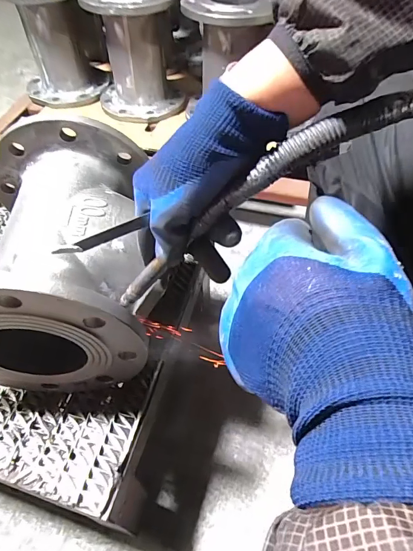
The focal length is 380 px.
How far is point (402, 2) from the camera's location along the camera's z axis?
0.20m

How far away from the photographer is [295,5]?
8.49 inches

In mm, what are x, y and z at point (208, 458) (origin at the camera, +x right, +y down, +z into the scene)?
(3, 282, 597)

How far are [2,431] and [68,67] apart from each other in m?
0.83

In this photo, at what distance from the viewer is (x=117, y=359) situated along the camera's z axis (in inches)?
15.08

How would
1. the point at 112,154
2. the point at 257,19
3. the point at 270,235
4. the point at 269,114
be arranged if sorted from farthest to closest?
the point at 257,19, the point at 112,154, the point at 269,114, the point at 270,235

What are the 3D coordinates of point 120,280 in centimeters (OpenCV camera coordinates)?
(-8.8, 0.5, 38.9)

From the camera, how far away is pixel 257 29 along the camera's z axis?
729 mm

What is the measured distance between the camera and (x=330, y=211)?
0.21 metres

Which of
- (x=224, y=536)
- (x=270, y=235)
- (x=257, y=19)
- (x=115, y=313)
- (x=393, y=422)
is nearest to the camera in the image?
(x=393, y=422)

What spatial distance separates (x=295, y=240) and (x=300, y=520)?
121mm

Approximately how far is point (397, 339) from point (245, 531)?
0.51 metres

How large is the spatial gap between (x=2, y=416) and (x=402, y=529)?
1.460ft

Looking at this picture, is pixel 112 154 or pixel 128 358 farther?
pixel 112 154

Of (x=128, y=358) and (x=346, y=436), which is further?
(x=128, y=358)

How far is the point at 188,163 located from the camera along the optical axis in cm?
25.4

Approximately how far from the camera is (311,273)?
6.88 inches

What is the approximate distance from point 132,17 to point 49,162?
483 millimetres

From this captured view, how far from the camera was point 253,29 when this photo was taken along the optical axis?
726mm

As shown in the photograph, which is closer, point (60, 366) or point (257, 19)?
point (60, 366)

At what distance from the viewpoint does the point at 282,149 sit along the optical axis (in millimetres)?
258

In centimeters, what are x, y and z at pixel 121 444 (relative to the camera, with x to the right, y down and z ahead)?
(-9.3, 18.3, 41.9)

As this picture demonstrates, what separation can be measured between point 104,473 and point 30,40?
0.91m
